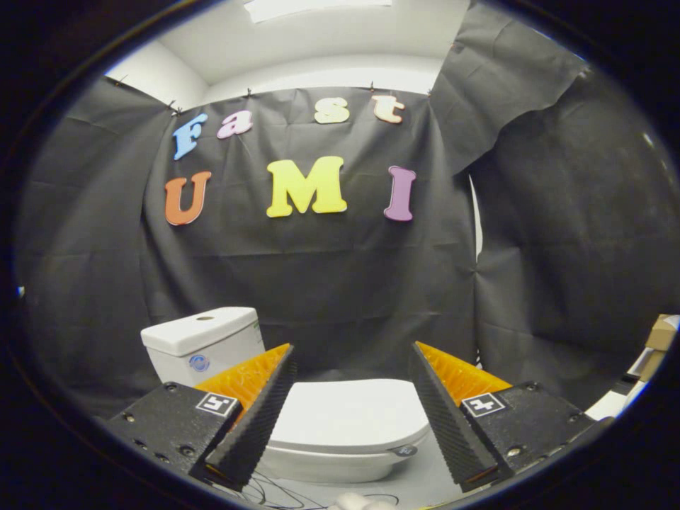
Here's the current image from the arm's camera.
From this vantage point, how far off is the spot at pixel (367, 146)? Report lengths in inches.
43.2 in
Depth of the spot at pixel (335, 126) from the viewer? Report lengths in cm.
112.4 cm
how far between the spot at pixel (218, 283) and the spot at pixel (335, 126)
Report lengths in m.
1.201 m
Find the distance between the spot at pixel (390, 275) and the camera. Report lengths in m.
1.158 m
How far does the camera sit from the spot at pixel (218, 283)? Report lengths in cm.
110.2 cm
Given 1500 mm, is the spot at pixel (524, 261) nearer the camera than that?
yes
